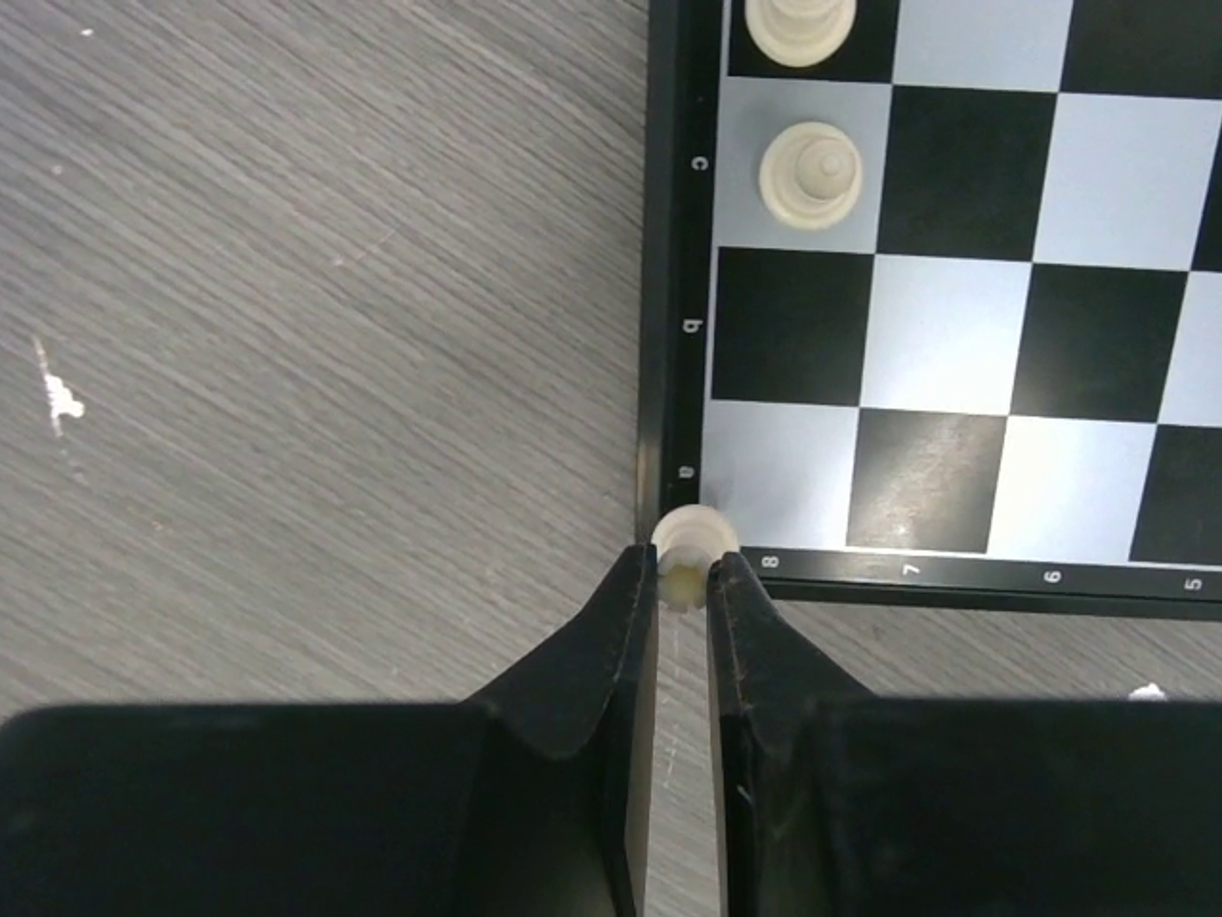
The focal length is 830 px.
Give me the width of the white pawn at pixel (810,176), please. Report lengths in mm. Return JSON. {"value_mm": 19}
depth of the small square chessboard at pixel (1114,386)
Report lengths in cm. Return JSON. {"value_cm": 17.1}
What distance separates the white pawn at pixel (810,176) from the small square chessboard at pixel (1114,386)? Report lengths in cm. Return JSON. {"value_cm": 7.7}
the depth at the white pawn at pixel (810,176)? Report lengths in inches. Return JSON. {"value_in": 6.1}
